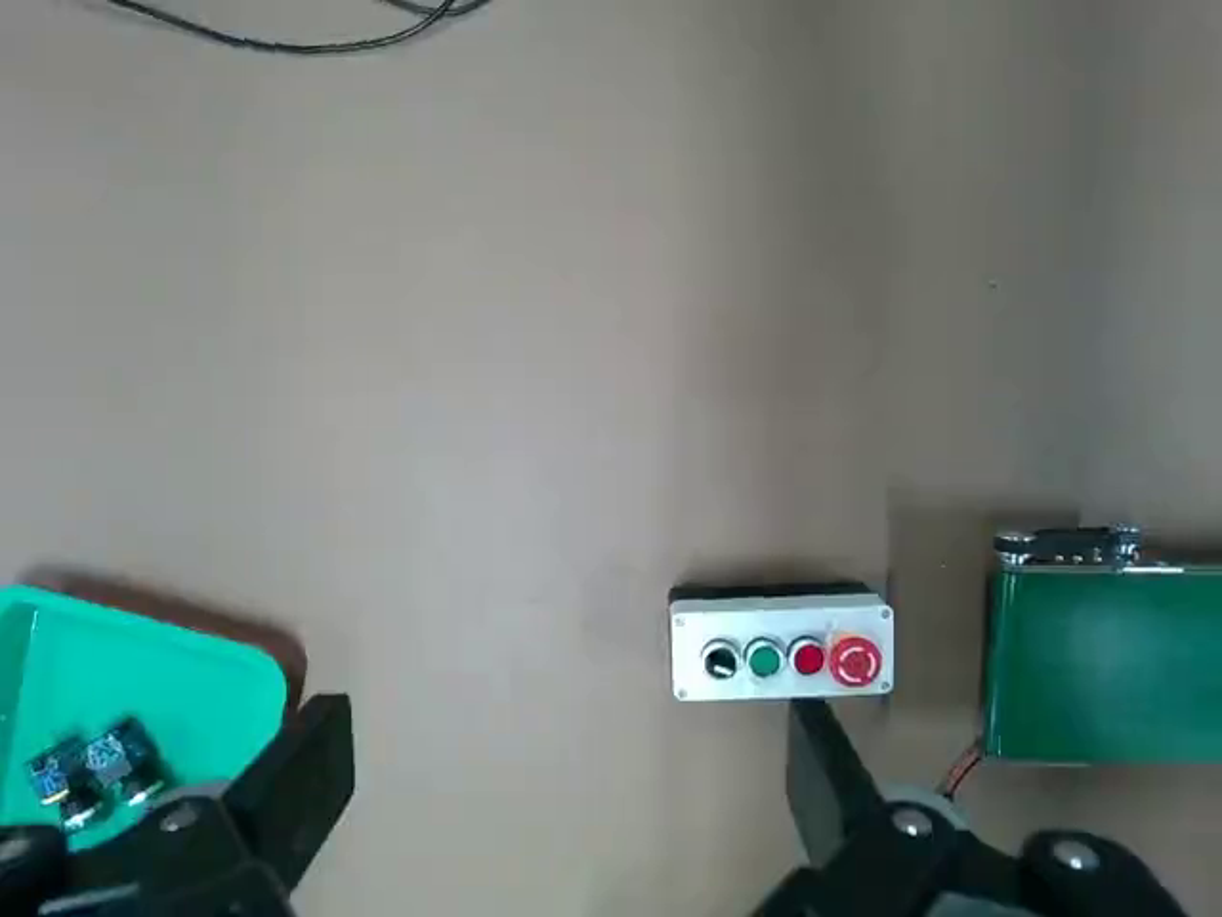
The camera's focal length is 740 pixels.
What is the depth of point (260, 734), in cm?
65.0
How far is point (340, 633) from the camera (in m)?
0.649
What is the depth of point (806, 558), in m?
0.626
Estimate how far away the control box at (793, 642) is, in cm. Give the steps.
True size ≈ 16.9 cm
Opposite edges: (670, 645), (892, 640)
Apparent size = √((892 - 670)² + (645 - 640)²) = 222 px
Distance from the camera = focal length · true size / apparent size = 740 · 16.9 / 222 = 56.3 cm
